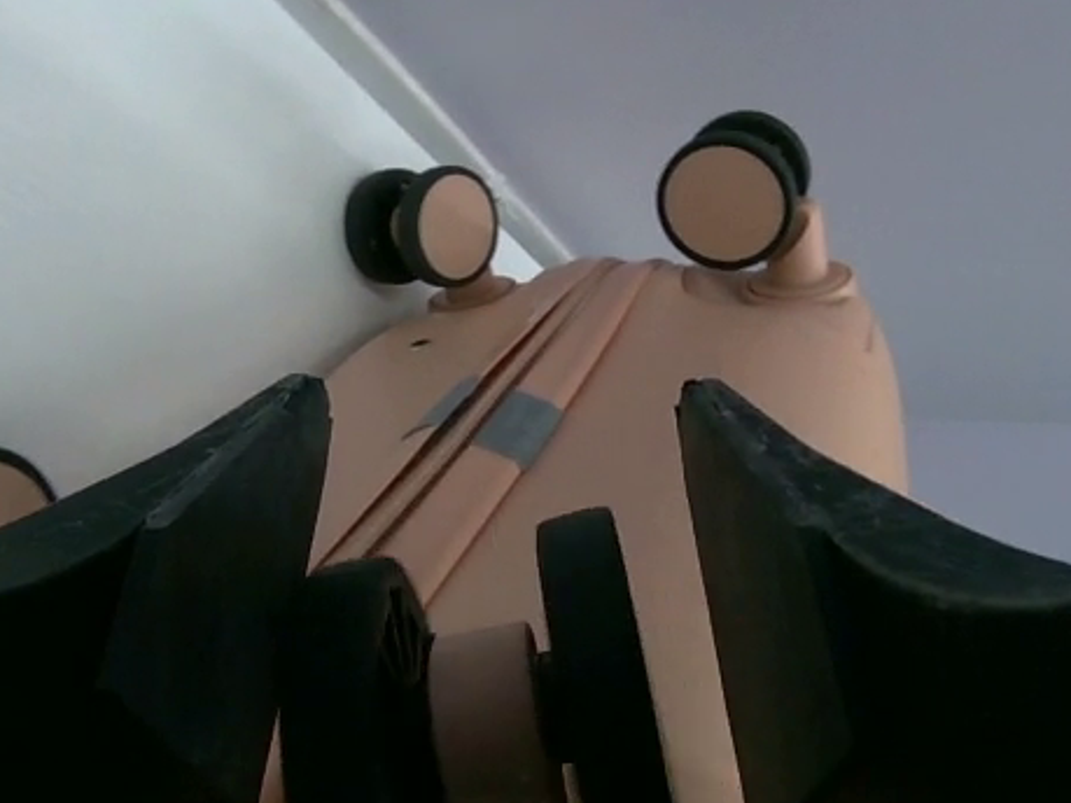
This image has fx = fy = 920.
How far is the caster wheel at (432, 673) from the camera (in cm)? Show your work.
Real size ≈ 4.4 cm
Opposite edges: (281, 673), (645, 673)
Size in pixels = 645 - 281 = 364 px
Distance = focal length * real size / size in pixels = 920 * 4.4 / 364 = 11.1 cm
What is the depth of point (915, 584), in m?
0.064
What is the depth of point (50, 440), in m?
0.271
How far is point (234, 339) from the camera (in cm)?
34.6
